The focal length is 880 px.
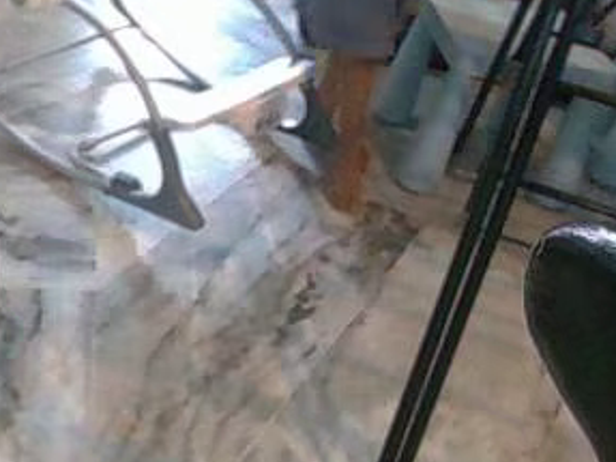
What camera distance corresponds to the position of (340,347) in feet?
3.941

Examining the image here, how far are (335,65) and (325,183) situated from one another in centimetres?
20.1

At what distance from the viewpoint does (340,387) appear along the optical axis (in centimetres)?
113.9

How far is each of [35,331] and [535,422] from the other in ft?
2.155

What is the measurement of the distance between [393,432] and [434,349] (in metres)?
0.101

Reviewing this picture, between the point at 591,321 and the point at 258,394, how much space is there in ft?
3.369

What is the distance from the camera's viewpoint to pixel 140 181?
1.378m

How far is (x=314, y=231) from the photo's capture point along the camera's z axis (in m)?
1.393

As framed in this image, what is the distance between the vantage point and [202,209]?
1.370m

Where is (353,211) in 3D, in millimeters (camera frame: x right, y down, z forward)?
(73, -33, 1462)

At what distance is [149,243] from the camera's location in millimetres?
1274

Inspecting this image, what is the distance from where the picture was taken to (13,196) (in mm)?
1285

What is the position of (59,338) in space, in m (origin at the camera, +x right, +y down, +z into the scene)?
(-0.313, 0.135, 1.087)

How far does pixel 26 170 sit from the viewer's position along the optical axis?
52.77 inches

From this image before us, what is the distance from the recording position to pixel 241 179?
146.0 cm

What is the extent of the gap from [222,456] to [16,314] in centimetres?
32.4

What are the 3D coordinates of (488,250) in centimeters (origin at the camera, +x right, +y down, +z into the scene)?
(18.2, 1.9, 91.8)

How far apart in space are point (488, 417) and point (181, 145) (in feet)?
2.211

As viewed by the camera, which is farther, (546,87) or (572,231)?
(546,87)
